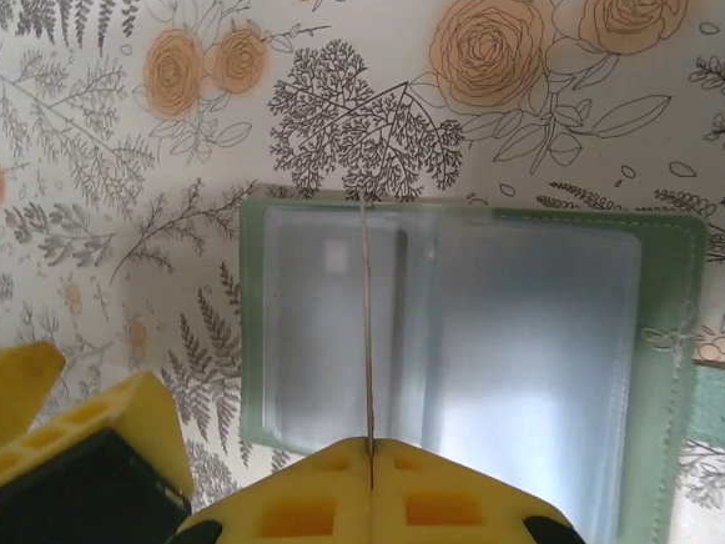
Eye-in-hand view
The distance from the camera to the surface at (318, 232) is 181 mm.
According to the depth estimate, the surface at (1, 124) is 301 mm from the camera.
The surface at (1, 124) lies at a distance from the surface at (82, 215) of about 98 mm.
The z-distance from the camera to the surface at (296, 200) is 191 mm.
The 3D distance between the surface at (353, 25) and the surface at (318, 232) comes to 77 mm.
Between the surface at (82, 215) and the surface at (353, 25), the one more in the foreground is the surface at (353, 25).
